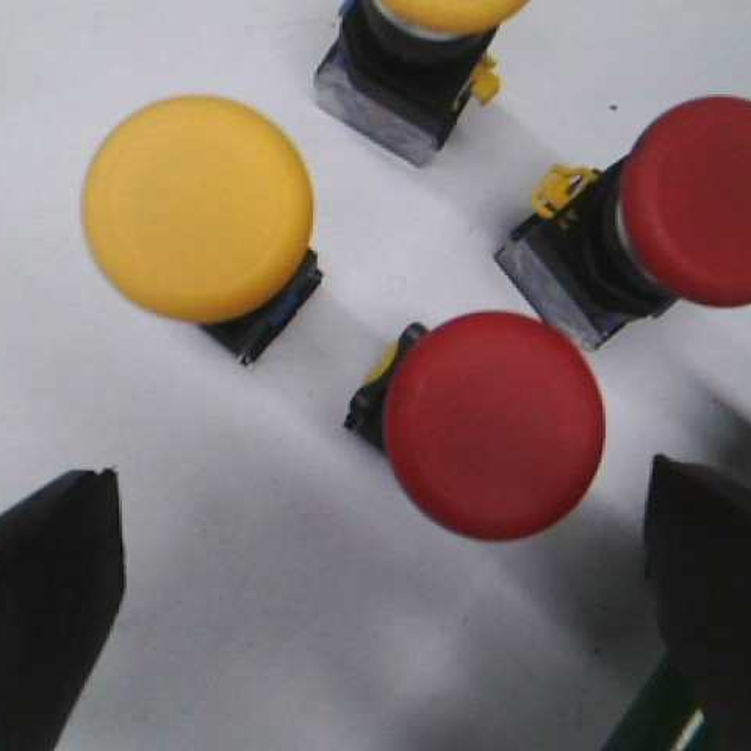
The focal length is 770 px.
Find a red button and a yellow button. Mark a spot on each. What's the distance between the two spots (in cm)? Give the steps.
Red button: at (495, 413), depth: about 13.0 cm
Yellow button: at (199, 188), depth: about 12.9 cm
Offset across the image: about 6.3 cm
Depth offset = 13.0 - 12.9 = 0.1 cm
Straight-line distance = sqrt(offset across the image^2 + depth offset^2) = sqrt(6.3^2 + 0.1^2) = 6.3 cm
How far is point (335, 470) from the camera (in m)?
0.201
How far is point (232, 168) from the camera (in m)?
0.130
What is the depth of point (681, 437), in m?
0.212
